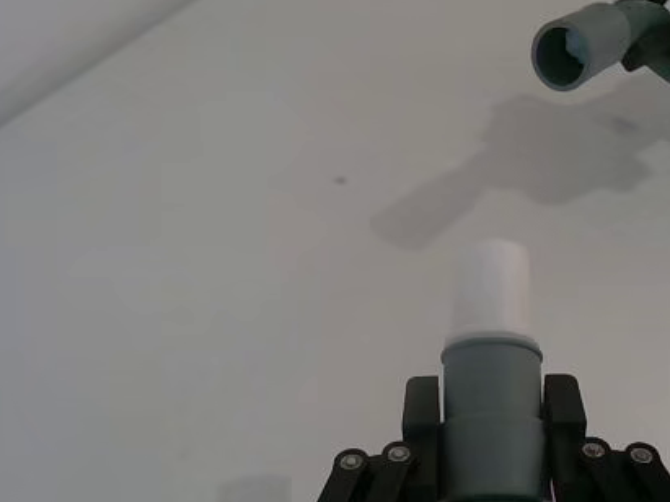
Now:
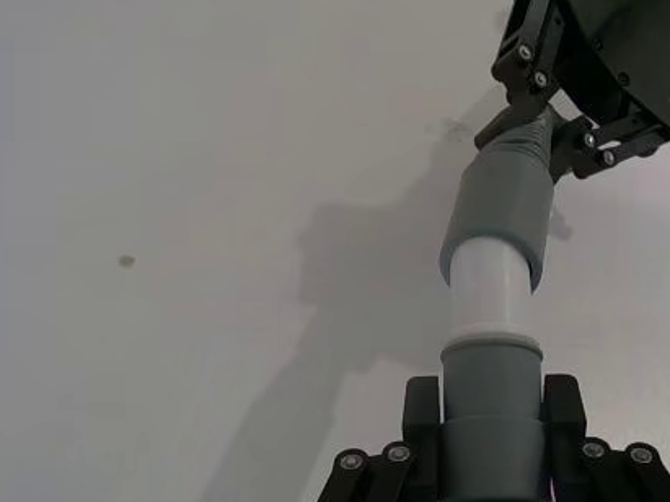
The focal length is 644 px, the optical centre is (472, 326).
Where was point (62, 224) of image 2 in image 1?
[300, 160]
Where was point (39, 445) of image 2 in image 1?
[254, 301]
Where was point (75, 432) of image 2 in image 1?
[280, 298]
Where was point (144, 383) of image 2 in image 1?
[334, 275]
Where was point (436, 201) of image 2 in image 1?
[595, 182]
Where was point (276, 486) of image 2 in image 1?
[417, 366]
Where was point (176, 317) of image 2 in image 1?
[367, 234]
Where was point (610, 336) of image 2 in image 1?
out of view
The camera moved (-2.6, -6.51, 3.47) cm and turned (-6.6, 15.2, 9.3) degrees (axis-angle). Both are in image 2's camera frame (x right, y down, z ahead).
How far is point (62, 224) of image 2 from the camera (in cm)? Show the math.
Match in image 1: (300, 160)
Lens distortion: small
Without the rotation = (300, 160) rotated by (6.6, -15.2, -9.3) degrees = (50, 102)
Parallax in y = 102 − 224 = -122 px
Pixels from centre = 102 − 326 = -224 px
Depth = (focal length × move down − pixels from centre × move ahead) ÷ parallax = (644 × (-6.51) − (-224) × 3.47) ÷ (-122) = (-4192.44 − (-777.28)) ÷ (-122) = -3415.16 ÷ (-122) = 28.0 cm
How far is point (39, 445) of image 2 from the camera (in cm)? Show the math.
Match in image 1: (254, 301)
Lens distortion: small
Without the rotation = (254, 301) rotated by (6.6, -15.2, -9.3) degrees = (29, 274)
Parallax in y = 274 − 445 = -171 px
Pixels from centre = 274 − 326 = -52 px
Depth = (focal length × move down − pixels from centre × move ahead) ÷ parallax = (644 × (-6.51) − (-52) × 3.47) ÷ (-171) = (-4192.44 − (-180.44)) ÷ (-171) = -4012 ÷ (-171) = 23.5 cm
